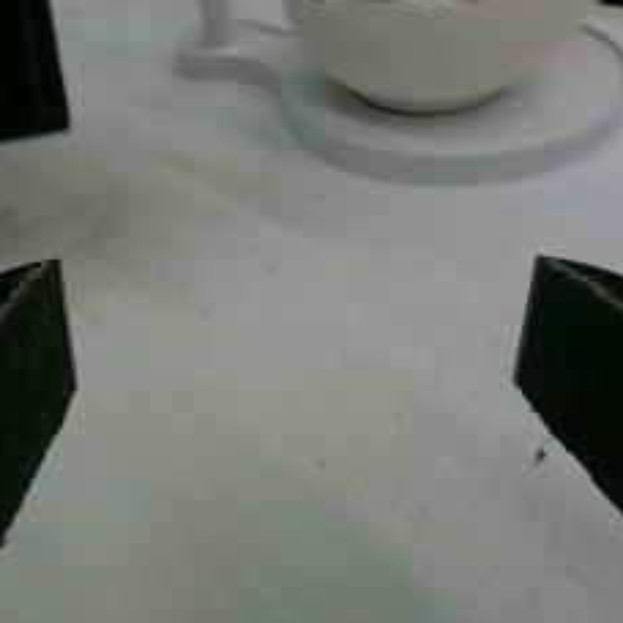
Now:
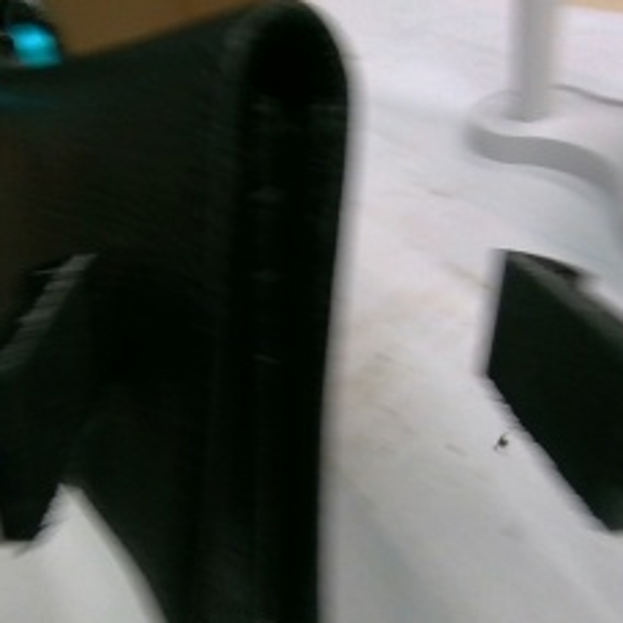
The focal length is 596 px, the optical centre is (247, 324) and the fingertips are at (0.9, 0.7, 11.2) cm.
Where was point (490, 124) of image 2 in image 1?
[185, 49]
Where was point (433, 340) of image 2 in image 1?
[144, 206]
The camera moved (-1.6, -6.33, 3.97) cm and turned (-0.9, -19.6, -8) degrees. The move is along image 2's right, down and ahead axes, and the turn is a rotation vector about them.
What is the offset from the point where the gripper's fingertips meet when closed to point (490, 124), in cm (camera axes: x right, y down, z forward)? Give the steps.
Match in image 1: (185, 49)
Lens distortion: small
With the camera's turn undone = (185, 49) rotated by (0.9, 19.6, 8) degrees = (434, 36)
Shift in y = 36 − 124 = -88 px
Pixels from centre = 36 − 324 = -288 px
Depth = (focal length × move down − pixels from centre × move ahead) / shift = (596 × (-6.33) − (-288) × 3.97) / (-88) = (-3772.68 − (-1143.36)) / (-88) = -2629.32 / (-88) = 29.9 cm
Right of the camera = (x − centre x) × depth / focal length = (490 − 247) × 29.9 / 596 = 12.2 cm
Down from the camera = (y − centre y) × depth / focal length = (124 − 324) × 29.9 / 596 = -10.0 cm
From the fingertips = (right, down, depth) − fingertips = (12.2, -10.0, 29.9) − (0.9, 0.7, 11.2) = (11.3, -10.7, 18.7) cm
Would closing now pinch that exact spot? no
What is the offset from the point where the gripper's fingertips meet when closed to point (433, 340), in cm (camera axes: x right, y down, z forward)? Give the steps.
Match in image 1: (144, 206)
Lens distortion: small
With the camera's turn undone = (144, 206) rotated by (0.9, 19.6, 8) degrees = (368, 197)
Shift in y = 197 − 340 = -143 px
Pixels from centre = 197 − 324 = -127 px
Depth = (focal length × move down − pixels from centre × move ahead) / shift = (596 × (-6.33) − (-127) × 3.97) / (-143) = (-3772.68 − (-504.19)) / (-143) = -3268.49 / (-143) = 22.9 cm
Right of the camera = (x − centre x) × depth / focal length = (433 − 247) × 22.9 / 596 = 7.1 cm
Down from the camera = (y − centre y) × depth / focal length = (340 − 324) × 22.9 / 596 = 0.6 cm
From the fingertips = (right, down, depth) − fingertips = (7.1, 0.6, 22.9) − (0.9, 0.7, 11.2) = (6.2, -0.1, 11.7) cm
Would closing now pinch that exact spot? no
